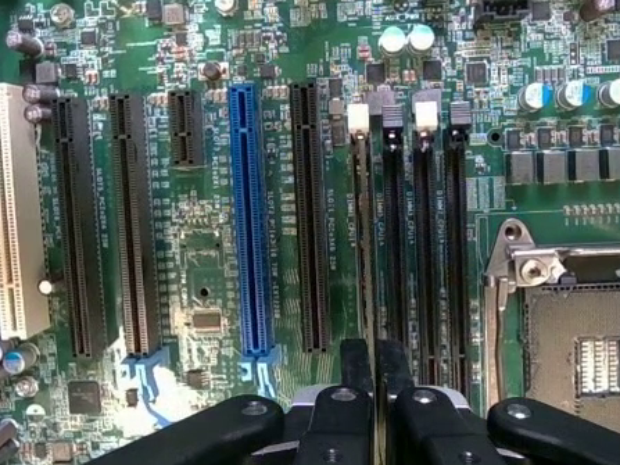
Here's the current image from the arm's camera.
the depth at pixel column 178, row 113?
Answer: 18.3 centimetres
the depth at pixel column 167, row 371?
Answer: 20.3 centimetres
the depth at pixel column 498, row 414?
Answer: 10.4 centimetres
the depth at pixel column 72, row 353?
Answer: 19.3 centimetres
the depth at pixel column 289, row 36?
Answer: 18.4 centimetres
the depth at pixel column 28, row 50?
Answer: 18.8 centimetres
